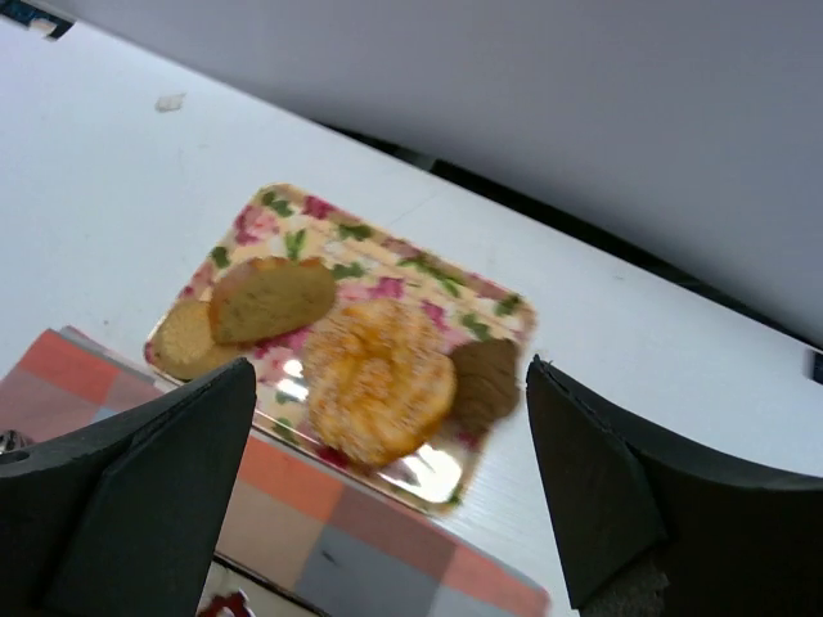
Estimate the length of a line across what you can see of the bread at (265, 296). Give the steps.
Physical size ≈ 10.6 cm
Endpoints: (209, 311), (334, 279)
Apparent size = √((334 - 209)² + (311 - 279)²) = 129 px
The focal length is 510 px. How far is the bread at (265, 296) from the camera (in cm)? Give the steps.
Depth = focal length · physical size / apparent size = 510 · 10.6 / 129 = 41.9 cm
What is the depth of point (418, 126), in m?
0.514
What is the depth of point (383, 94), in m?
0.495
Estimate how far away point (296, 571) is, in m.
0.381
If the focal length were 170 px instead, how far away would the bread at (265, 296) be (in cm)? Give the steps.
Depth = focal length · physical size / apparent size = 170 · 10.6 / 129 = 14.0 cm
